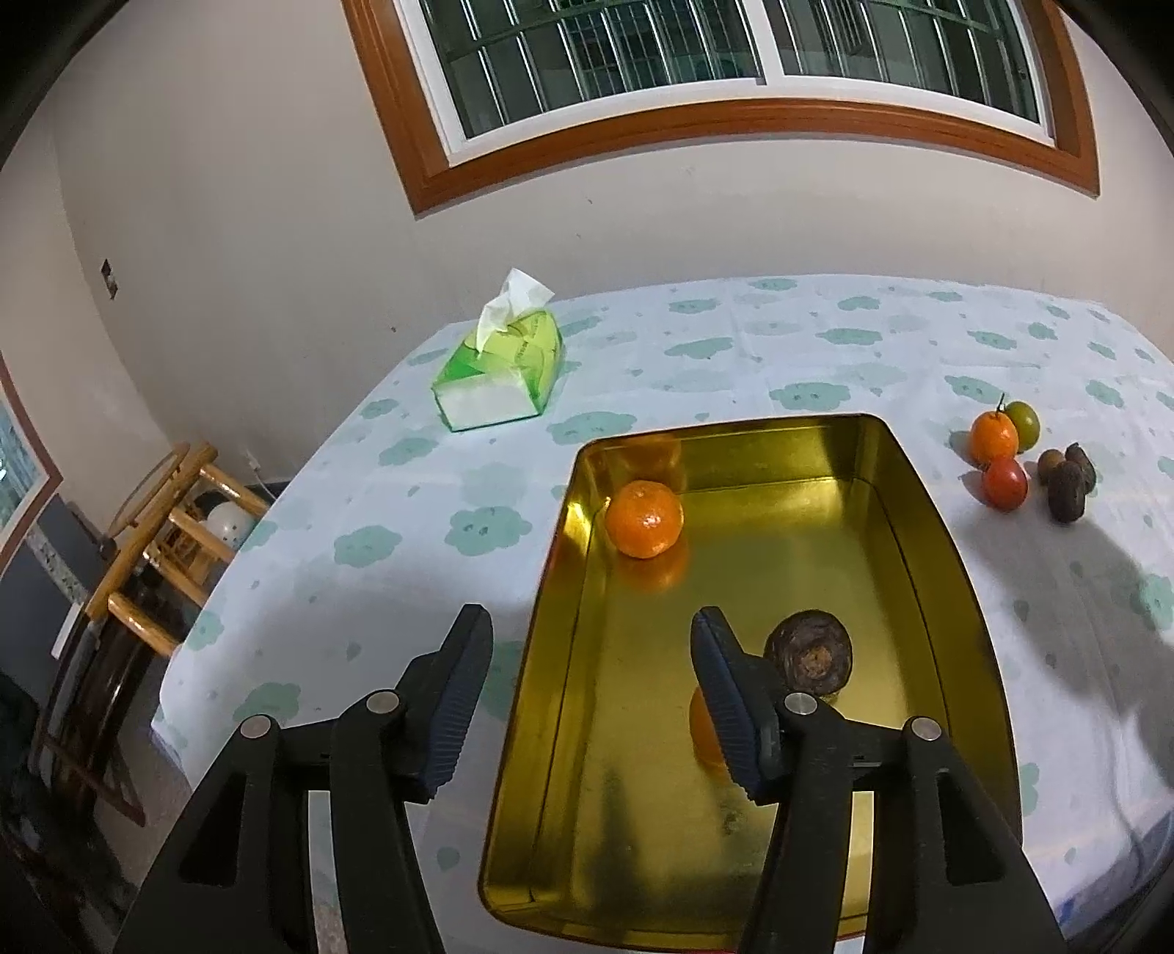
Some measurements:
[request] Where should a highlight box go to cover the dark round fruit at (808, 647), left or right?
[reply] right
[request] Would the dark round fruit at (808, 647) need a longer hook than the tangerine at (646, 518) to pull it in to the camera?
[reply] no
[request] With 12 o'clock as straight ahead, which is closer to the direction of the dark round fruit at (808, 647) for a viewer at the camera looking where it looks: 3 o'clock or 9 o'clock?
[reply] 3 o'clock
